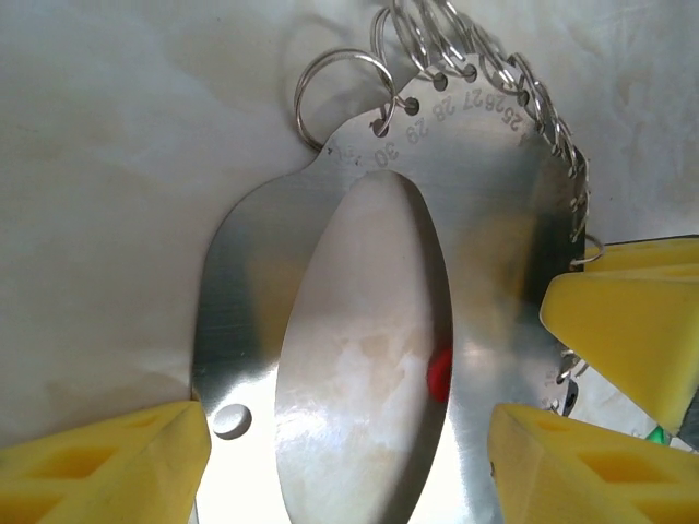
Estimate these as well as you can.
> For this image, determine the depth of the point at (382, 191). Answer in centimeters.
Approximately 10.9 cm.
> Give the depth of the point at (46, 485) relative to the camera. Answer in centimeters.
Approximately 6.0 cm.
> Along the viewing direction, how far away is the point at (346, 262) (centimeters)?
Approximately 10.8 cm.
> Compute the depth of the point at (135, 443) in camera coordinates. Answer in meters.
Approximately 0.071 m.
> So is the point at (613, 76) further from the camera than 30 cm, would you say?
No.
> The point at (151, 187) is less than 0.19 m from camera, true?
Yes.
